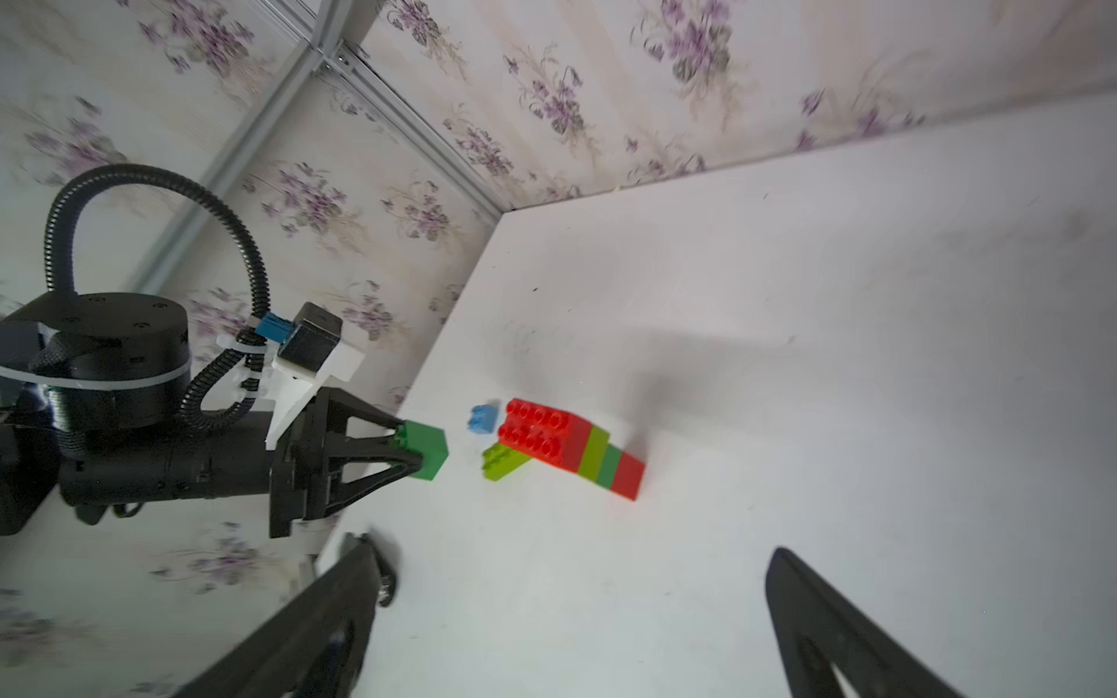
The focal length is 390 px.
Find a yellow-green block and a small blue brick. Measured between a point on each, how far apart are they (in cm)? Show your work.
Yellow-green block: at (599, 437), depth ≈ 26.9 cm
Small blue brick: at (483, 417), depth ≈ 51.3 cm
Difference across the image ≈ 13.3 cm
Depth difference = 51.3 - 26.9 = 24.4 cm
Straight-line distance = √(difference across the image² + depth difference²) = √(13.3² + 24.4²) = 27.8 cm
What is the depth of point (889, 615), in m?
0.210
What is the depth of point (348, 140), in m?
0.690
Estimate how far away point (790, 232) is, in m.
0.349
